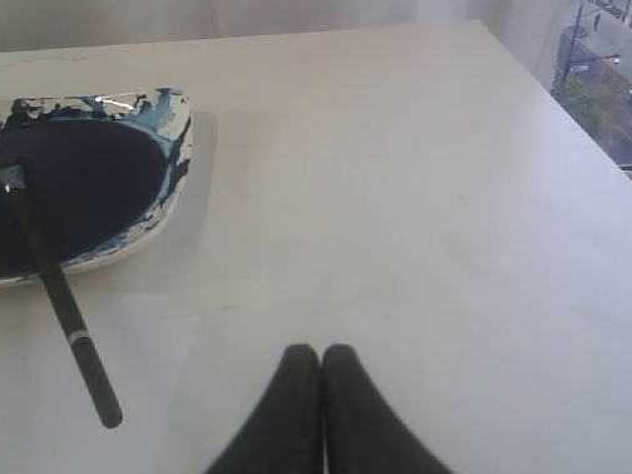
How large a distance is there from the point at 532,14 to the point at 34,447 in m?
0.737

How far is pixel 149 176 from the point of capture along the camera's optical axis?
45.1 centimetres

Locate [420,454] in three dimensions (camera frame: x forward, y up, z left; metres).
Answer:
(0.080, -0.028, -0.013)

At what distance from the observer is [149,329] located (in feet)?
1.121

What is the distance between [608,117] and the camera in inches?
79.51

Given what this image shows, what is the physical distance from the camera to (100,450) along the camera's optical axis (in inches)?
11.16

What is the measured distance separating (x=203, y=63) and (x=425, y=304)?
1.330 ft

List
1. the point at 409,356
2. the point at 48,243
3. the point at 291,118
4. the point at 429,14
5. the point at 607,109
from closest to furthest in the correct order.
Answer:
1. the point at 409,356
2. the point at 48,243
3. the point at 291,118
4. the point at 429,14
5. the point at 607,109

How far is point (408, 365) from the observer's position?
31.6 cm

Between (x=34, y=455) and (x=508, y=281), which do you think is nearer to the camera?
(x=34, y=455)

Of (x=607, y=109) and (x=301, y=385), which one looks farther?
(x=607, y=109)

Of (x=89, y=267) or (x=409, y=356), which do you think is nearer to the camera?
(x=409, y=356)

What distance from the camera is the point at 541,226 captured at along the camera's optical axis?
0.403m

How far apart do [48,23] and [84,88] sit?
201 millimetres

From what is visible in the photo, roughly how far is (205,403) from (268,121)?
29.4cm

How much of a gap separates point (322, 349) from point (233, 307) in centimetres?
6.0

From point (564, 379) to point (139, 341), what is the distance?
219 millimetres

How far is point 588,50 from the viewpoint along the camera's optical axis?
2434 millimetres

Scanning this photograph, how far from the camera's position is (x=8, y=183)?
432mm

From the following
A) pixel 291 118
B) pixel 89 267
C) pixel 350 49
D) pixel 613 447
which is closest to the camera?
pixel 613 447

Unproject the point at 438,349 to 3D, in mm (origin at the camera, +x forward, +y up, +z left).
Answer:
(323, -58, -63)

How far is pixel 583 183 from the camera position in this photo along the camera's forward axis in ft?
1.441

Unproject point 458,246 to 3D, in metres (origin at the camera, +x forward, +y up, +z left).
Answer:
(0.389, -0.006, -0.089)
